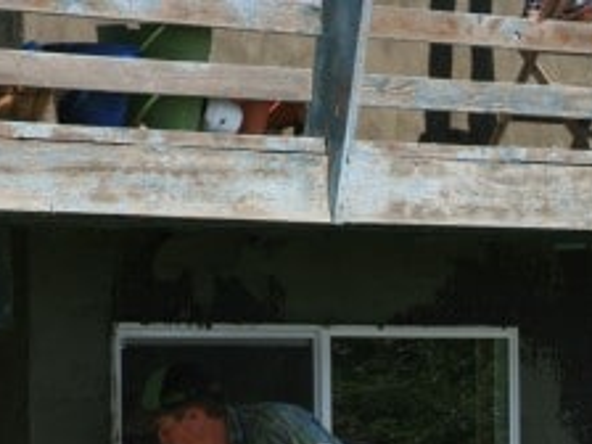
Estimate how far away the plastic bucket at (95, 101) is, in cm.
1779.7
